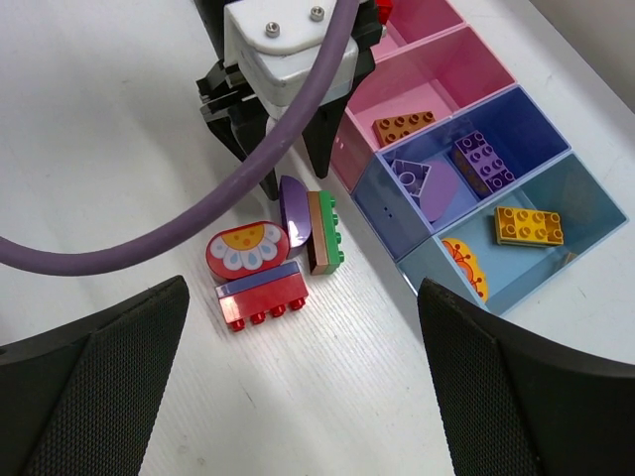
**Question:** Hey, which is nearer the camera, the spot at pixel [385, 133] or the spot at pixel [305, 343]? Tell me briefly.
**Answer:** the spot at pixel [305, 343]

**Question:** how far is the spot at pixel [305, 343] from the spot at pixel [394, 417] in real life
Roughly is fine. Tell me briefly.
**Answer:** approx 9 cm

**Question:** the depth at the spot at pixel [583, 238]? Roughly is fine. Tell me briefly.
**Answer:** Roughly 35 cm from the viewpoint.

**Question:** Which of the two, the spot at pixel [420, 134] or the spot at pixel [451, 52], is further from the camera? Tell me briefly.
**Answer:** Farther: the spot at pixel [451, 52]

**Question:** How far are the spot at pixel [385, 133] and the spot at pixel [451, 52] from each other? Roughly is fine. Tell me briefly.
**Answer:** Straight line: 11 cm.

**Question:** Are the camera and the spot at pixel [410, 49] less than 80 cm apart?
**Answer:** yes

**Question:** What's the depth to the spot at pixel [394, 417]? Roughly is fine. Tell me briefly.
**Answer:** 30 cm or so.

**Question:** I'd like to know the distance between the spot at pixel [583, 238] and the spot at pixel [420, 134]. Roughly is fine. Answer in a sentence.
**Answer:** They're about 18 cm apart.

